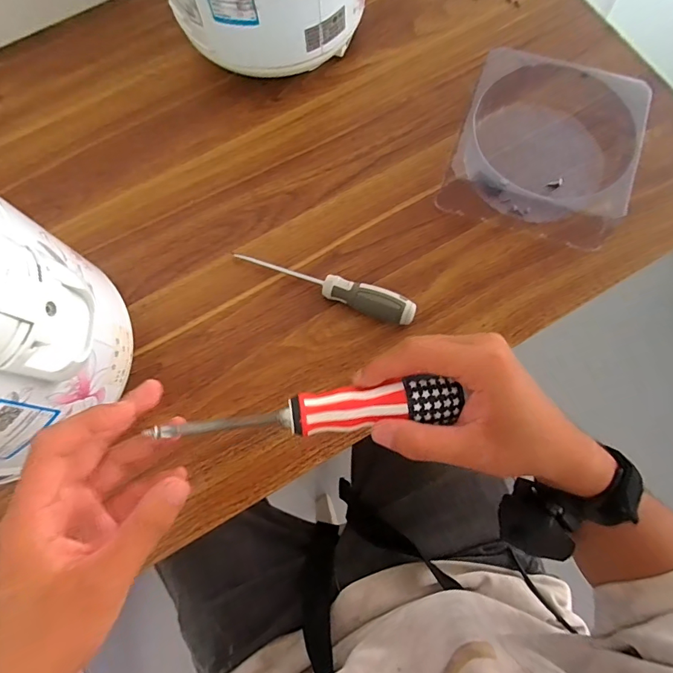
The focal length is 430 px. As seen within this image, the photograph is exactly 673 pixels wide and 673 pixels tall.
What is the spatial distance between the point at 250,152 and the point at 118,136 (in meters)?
0.149

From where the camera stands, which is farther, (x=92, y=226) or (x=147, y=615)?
(x=147, y=615)

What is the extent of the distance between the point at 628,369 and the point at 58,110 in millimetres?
1643

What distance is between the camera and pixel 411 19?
0.512 m

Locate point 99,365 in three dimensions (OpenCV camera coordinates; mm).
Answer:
(-180, 22, 327)

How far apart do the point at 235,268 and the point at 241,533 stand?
0.331 m

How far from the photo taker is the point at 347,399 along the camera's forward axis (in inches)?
9.70

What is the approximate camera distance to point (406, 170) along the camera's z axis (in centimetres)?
45.4

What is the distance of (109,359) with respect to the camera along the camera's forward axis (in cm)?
33.8

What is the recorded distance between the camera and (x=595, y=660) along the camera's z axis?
30.9 cm

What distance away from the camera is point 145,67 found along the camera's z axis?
0.497m

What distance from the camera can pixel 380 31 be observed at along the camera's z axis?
0.506 meters

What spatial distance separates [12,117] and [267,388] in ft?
1.368

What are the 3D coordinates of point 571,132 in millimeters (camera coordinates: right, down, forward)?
(251, -218, 459)

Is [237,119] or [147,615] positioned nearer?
[237,119]

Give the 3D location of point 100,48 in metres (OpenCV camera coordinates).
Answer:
(-0.277, -0.339, 0.505)

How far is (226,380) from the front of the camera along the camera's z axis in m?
0.396

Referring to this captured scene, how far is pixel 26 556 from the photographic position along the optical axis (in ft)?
0.635

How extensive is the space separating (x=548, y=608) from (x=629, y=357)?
125.9 cm

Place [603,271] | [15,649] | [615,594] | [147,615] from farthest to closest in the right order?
[147,615], [603,271], [615,594], [15,649]

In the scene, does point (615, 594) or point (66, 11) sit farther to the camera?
point (66, 11)

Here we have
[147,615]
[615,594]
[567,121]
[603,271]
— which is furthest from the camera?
[147,615]

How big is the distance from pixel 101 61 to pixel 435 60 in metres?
0.388
